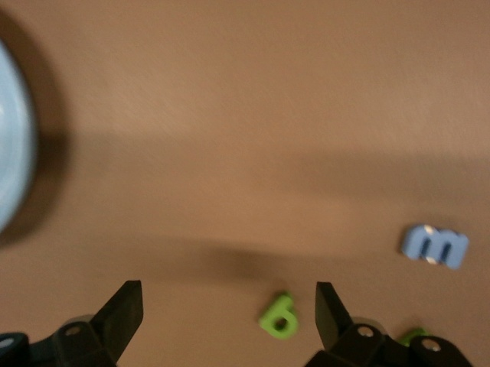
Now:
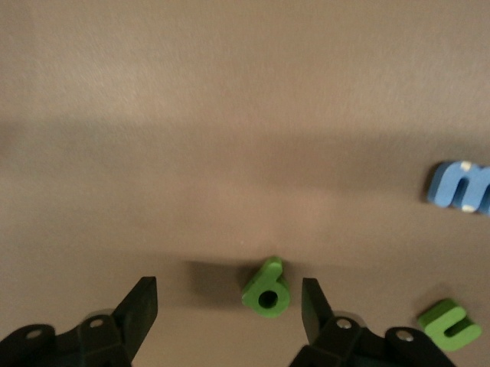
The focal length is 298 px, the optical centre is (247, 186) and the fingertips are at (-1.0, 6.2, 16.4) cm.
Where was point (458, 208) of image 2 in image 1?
[425, 260]
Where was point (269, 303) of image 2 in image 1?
[281, 327]
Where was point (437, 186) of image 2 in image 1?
[408, 242]
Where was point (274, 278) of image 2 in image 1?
[285, 307]
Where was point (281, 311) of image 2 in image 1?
[292, 334]
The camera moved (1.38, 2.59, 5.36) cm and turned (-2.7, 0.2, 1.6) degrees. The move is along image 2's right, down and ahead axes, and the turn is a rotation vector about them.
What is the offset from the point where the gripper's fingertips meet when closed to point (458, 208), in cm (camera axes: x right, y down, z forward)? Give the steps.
In image 1: (425, 260)
Lens distortion: small
With the camera's turn undone = (425, 260) rotated by (2.7, -0.2, -1.6) degrees = (424, 240)
Parallax in x = 424 - 458 = -34 px
Pixels from centre = 424 - 247 = 177 px
Depth = (focal length * move right - pixels from centre * move ahead) / parallax = (298 * 1.38 - 177 * 5.36) / (-34) = (411.24 - 948.72) / (-34) = -537.48 / (-34) = 15.8 cm
Right of the camera ≈ 11.4 cm
Down from the camera ≈ 1.2 cm
Offset = (right, down, depth) - fingertips = (11.4, 1.2, 15.8) - (-1.0, 6.2, 16.4) = (12.4, -5.0, -0.6) cm
Between the fingers? no
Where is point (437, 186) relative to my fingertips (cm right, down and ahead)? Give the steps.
In image 1: (408, 242)
Lens distortion: small
With the camera's turn undone = (408, 242) rotated by (2.7, -0.2, -1.6) degrees = (407, 223)
Parallax in y = 223 - 186 = 37 px
Pixels from centre = 223 - 186 = 37 px
Depth = (focal length * move down - pixels from centre * move ahead) / parallax = (298 * 2.59 - 37 * 5.36) / 37 = (771.82 - 198.32) / 37 = 573.5 / 37 = 15.5 cm
Right of the camera = (x - centre x) * depth / focal length = (437 - 247) * 15.5 / 298 = 9.9 cm
Down from the camera = (y - centre y) * depth / focal length = (186 - 186) * 15.5 / 298 = 0.0 cm
Offset = (right, down, depth) - fingertips = (9.9, 0.0, 15.5) - (-1.0, 6.2, 16.4) = (10.9, -6.2, -0.9) cm
Between the fingers? no
